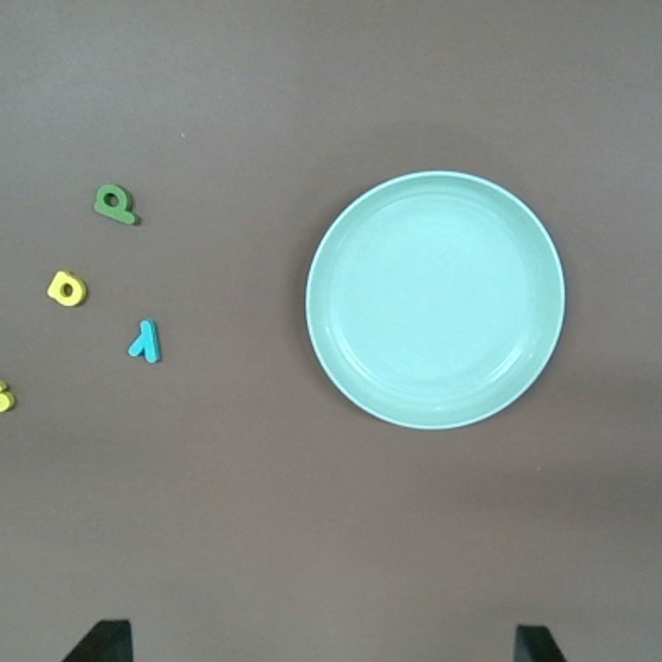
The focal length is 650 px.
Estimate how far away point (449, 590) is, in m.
0.606
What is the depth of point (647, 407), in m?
0.547
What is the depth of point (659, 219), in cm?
50.2
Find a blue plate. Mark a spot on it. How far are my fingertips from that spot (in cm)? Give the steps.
Where the fingertips would meet: pixel (329, 639), depth ≈ 16.4 cm
Blue plate: pixel (437, 298), depth ≈ 52.0 cm
Ahead = object depth - fingertip depth = 52.0 - 16.4 = 35.6 cm
Right of the fingertips ≈ 6.3 cm
Down from the fingertips ≈ -14.3 cm
Total distance = √(ahead² + right² + down²) = √(35.6² + 6.3² + (-14.3)²) = 38.9 cm
